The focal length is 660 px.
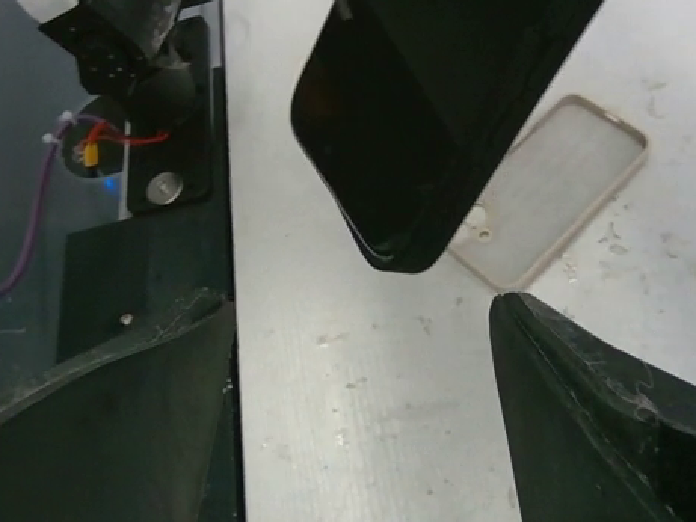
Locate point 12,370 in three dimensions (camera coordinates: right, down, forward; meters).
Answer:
(-0.244, 0.079, 0.490)

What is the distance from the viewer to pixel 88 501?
0.258 feet

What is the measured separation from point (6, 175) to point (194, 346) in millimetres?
539

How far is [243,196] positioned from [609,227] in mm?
266

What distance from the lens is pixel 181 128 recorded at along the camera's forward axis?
54.0 centimetres

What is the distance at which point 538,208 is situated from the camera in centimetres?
43.7

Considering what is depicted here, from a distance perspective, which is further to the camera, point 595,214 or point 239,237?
point 239,237

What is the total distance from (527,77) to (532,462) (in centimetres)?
7.3

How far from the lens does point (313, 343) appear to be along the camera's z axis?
440 millimetres

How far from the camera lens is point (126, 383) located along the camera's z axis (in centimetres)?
9.2

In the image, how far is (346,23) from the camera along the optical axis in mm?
172

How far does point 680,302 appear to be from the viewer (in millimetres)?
390

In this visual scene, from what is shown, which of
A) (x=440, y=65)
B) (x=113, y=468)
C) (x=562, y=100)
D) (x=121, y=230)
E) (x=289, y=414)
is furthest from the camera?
(x=121, y=230)

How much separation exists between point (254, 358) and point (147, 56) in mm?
222

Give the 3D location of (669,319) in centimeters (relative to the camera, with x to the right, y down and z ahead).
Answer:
(19.3, 3.5, 38.7)

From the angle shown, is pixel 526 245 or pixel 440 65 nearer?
pixel 440 65

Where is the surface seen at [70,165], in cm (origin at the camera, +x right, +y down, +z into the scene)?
(-23.6, -8.2, 56.1)

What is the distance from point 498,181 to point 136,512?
15.52 inches

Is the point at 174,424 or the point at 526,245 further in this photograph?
the point at 526,245

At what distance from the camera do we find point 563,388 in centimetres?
9.8

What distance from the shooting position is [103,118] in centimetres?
57.7

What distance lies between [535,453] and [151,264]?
422mm

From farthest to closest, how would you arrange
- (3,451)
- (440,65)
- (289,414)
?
(289,414) → (440,65) → (3,451)
